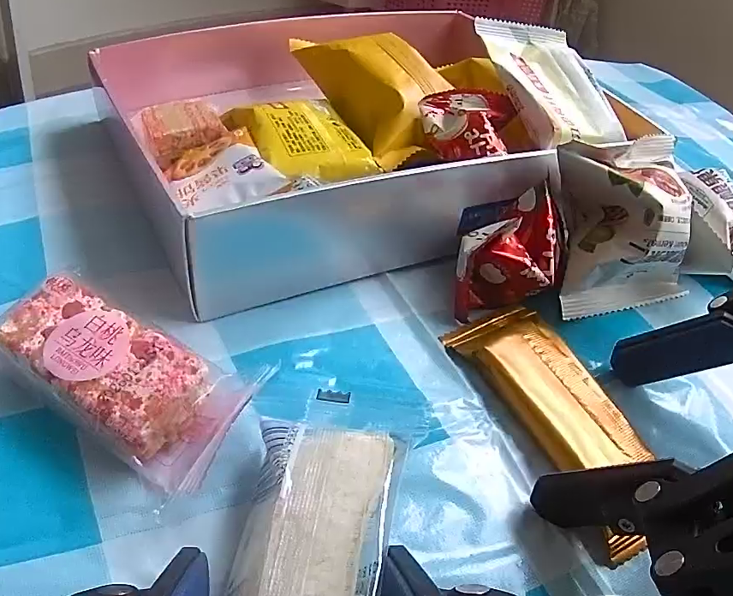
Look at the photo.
**Question:** So how far away from us is point column 567, row 163 in this picture? Measure in metres.
**Answer:** 0.238 m

**Question:** So how far away from us is point column 661, row 480 in this picture? Measure in metres.
**Answer:** 0.142 m

**Question:** So how far away from us is point column 553, row 197 in this picture? Measure in metres.
**Answer:** 0.248 m

